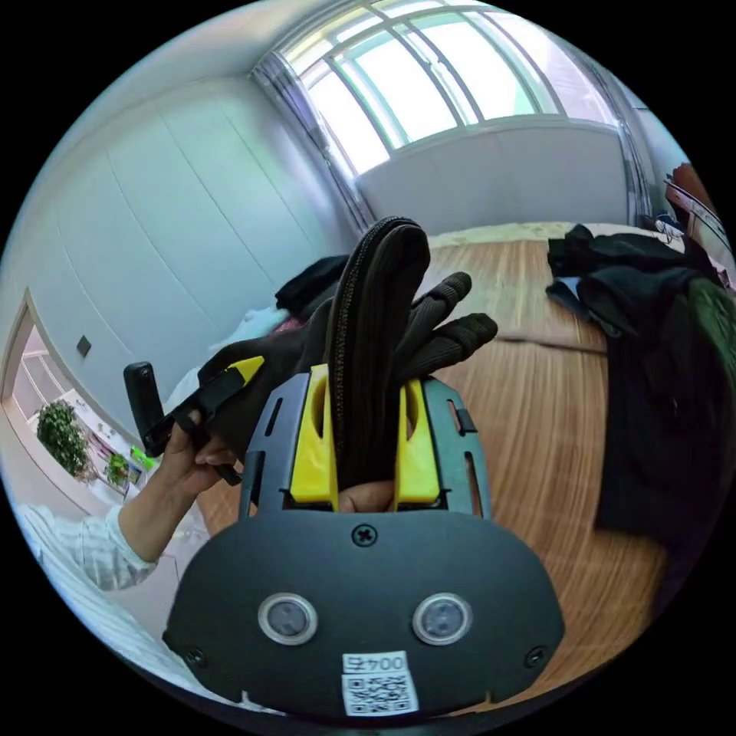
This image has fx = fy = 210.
Query: Estimate how far the surface at [192, 359] lies from the surface at [217, 316] in the physical scene. Measure in metres.
Result: It's about 0.39 m.
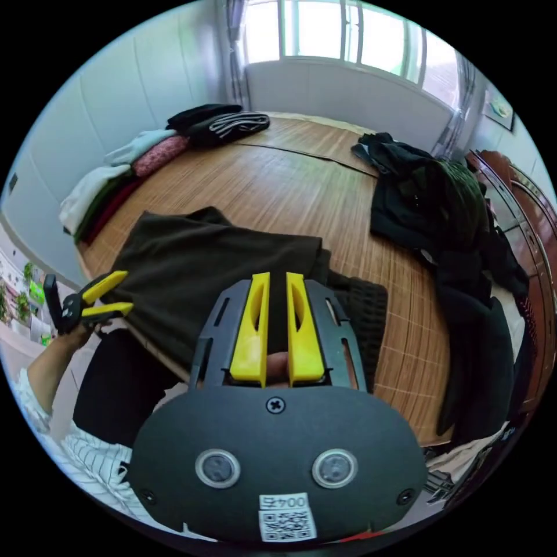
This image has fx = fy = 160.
Query: Estimate how far the surface at [224, 208] lies from the surface at [395, 172] in the physical scene. Measure in metres.
Result: It's about 0.64 m.
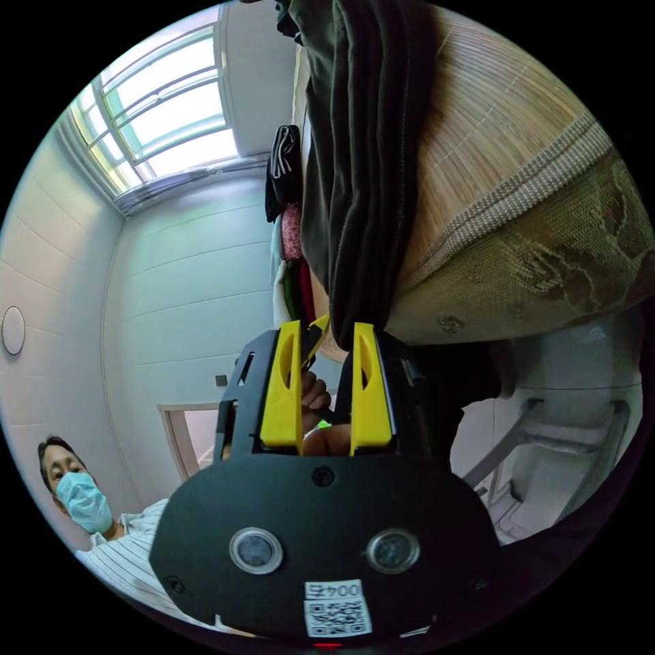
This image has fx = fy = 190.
Query: Estimate how far the surface at [200, 190] lies from the surface at [417, 229] in the physical scene. Measure in metres.
Result: It's about 3.31 m.
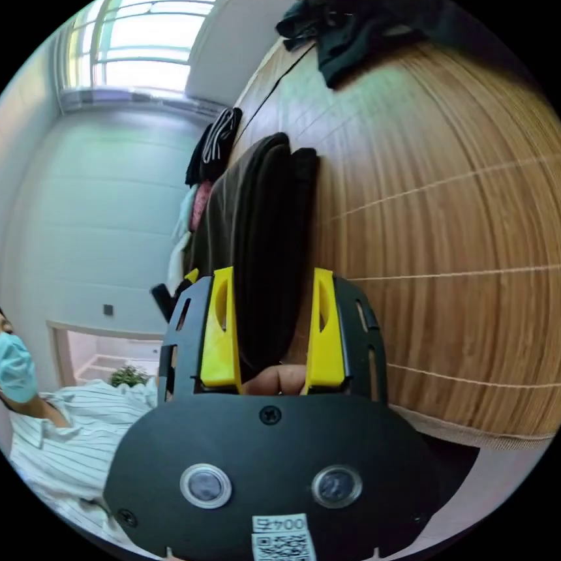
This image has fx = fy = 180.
Query: Estimate how far the surface at [405, 263] lies from the surface at [327, 257] in the physical scene. Measure in metres.
Result: It's about 0.09 m.
